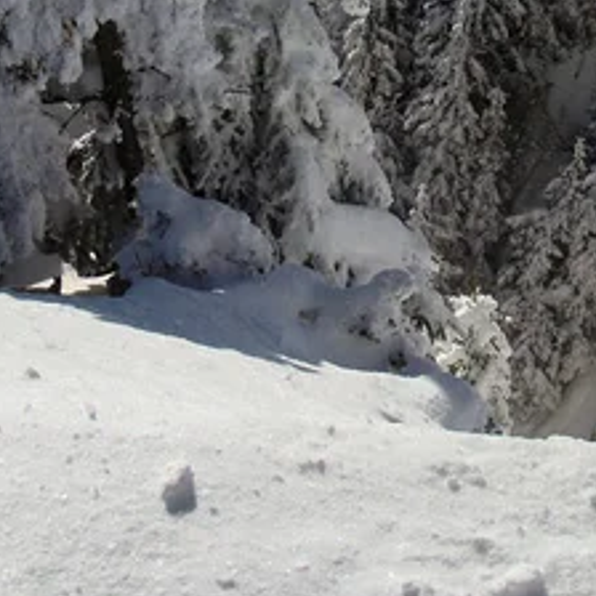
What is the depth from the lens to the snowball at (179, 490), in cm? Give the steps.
Opposite edges: (180, 465), (180, 516)
Real span across the view ≈ 18.8 cm
Span in the image = 516 − 465 = 51 px
Focal length ≈ 950 px
Depth = focal length × real span / span in the image = 950 × 18.8 / 51 = 350.2 cm
